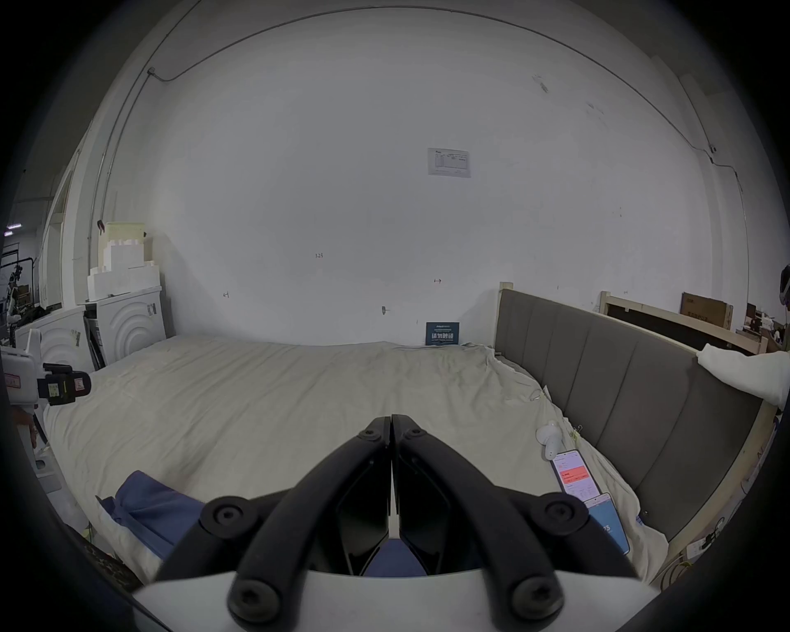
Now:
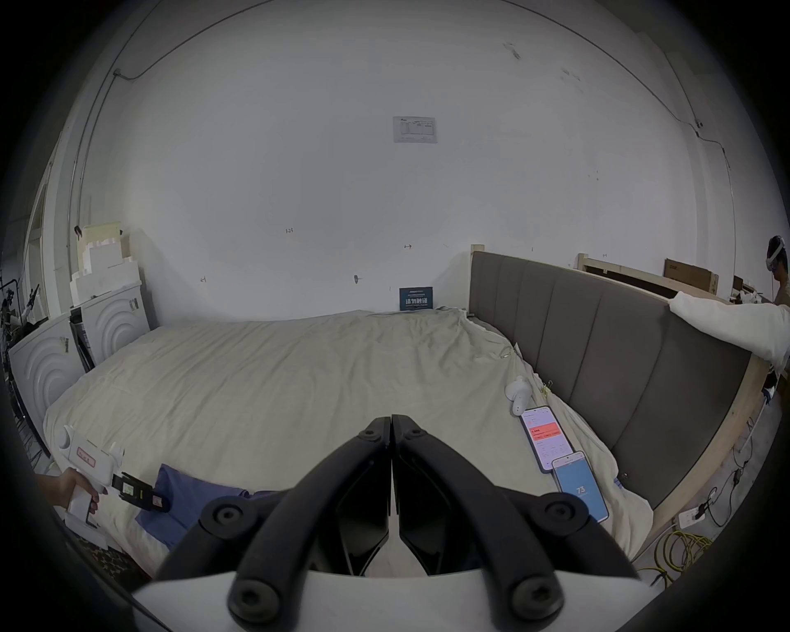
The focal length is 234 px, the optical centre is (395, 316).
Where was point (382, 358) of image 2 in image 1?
[413, 397]
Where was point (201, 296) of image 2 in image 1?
[223, 311]
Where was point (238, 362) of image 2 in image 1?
[261, 387]
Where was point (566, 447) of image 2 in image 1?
[594, 489]
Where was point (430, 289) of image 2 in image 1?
[456, 324]
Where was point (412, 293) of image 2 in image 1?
[439, 327]
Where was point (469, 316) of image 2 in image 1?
[496, 355]
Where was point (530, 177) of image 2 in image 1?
[558, 214]
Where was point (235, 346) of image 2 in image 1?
[257, 369]
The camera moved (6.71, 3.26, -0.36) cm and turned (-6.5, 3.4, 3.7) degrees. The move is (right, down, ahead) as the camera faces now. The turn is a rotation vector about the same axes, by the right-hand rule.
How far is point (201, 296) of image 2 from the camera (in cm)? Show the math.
Match in image 1: (223, 311)
Lens distortion: too large to triangulate
Depth ≈ 114.0 cm
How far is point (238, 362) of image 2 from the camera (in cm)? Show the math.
Match in image 1: (261, 387)
Lens distortion: too large to triangulate
Depth ≈ 69.5 cm
